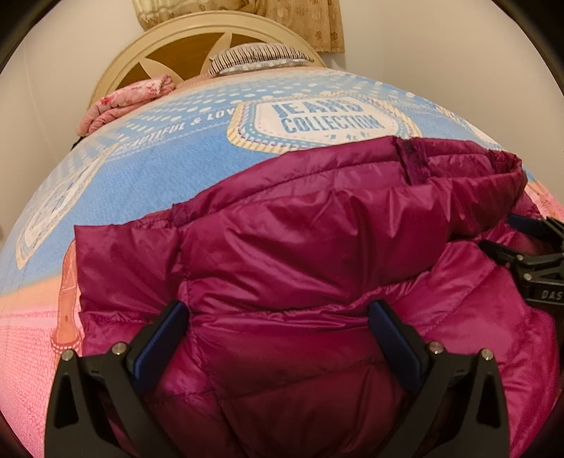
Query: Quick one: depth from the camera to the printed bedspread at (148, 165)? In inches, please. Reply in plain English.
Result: Measured from the camera, the printed bedspread at (148, 165) is 10.1 in away.
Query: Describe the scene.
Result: A puffy, dark magenta quilted item is bunched up on a bed with a printed blue and pink cover. Black gripper fingers are at the bottom and right edges of the view. Behind the bed are an arched headboard, pale walls and part of a patterned curtain.
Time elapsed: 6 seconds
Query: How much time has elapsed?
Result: 6 seconds have elapsed.
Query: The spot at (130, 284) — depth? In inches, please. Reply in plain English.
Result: The spot at (130, 284) lies at roughly 4.0 in from the camera.
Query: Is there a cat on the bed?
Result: No, there isn't.
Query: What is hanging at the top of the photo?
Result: It is a patterned beige curtain.
